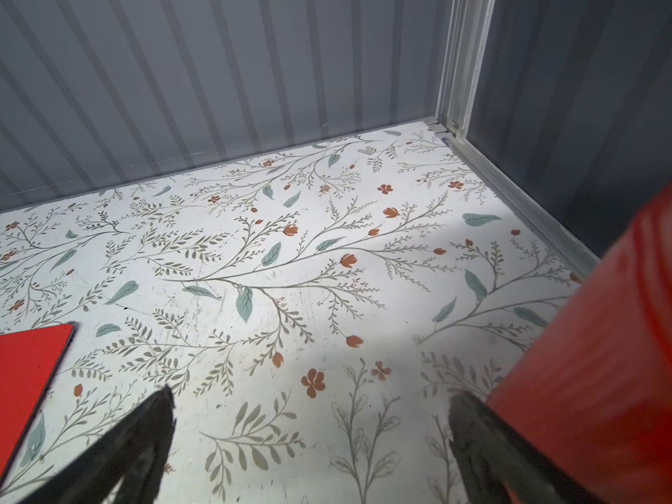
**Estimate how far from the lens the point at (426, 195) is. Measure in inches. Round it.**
That's 12 inches.

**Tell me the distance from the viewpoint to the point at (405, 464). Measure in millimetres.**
Roughly 162 millimetres from the viewpoint.

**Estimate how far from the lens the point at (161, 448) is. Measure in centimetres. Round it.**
It's roughly 8 centimetres from the lens.

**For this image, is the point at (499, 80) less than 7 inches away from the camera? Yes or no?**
No.

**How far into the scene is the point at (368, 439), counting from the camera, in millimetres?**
Approximately 171 millimetres.

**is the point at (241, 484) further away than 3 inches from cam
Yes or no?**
Yes.

